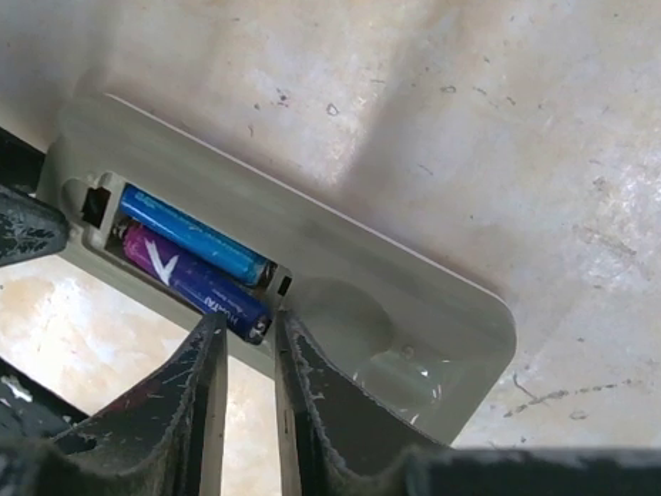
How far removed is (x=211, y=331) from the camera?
124 mm

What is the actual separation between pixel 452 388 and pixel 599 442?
48 mm

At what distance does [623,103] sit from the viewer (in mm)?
144

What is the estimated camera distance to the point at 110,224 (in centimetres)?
15.8

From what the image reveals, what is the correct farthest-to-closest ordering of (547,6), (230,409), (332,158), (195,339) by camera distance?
1. (230,409)
2. (332,158)
3. (547,6)
4. (195,339)

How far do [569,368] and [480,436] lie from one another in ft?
0.103

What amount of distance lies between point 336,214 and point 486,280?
42mm

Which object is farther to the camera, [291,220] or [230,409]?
[230,409]

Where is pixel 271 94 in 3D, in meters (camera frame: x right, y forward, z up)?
(-0.016, 0.160, 0.040)

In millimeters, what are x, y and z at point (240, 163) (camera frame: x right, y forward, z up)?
(-25, 167, 23)

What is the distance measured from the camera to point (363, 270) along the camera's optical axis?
0.492ft

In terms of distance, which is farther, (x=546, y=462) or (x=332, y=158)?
(x=332, y=158)

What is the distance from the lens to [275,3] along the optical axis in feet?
0.500

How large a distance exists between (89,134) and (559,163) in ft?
0.380

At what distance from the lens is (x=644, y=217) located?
150 mm

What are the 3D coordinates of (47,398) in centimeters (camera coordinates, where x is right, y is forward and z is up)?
(-10.1, 21.1, -5.4)

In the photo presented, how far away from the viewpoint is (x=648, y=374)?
0.162m

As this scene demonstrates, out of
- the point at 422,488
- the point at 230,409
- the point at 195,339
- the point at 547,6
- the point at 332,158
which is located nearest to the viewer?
the point at 422,488

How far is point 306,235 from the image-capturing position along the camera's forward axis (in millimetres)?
150

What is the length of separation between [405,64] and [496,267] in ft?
0.183

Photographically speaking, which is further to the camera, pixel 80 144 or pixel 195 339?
pixel 80 144

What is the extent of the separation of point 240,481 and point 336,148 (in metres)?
0.115

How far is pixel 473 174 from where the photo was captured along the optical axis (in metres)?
0.155
